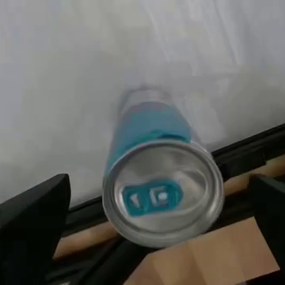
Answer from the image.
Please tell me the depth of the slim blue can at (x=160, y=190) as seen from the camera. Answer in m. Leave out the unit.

0.109

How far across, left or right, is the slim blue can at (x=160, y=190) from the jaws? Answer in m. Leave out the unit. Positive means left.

0.001

